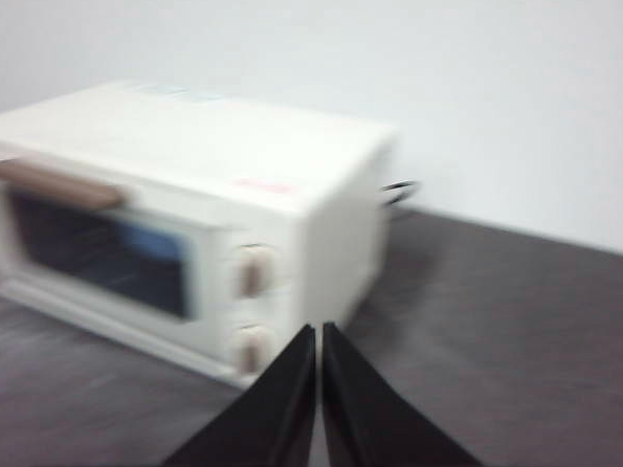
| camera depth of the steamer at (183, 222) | 359 millimetres. |
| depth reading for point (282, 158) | 383 millimetres. |
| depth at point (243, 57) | 761 millimetres. |
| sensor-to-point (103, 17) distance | 830 millimetres. |
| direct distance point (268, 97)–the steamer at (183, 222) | 472 millimetres. |
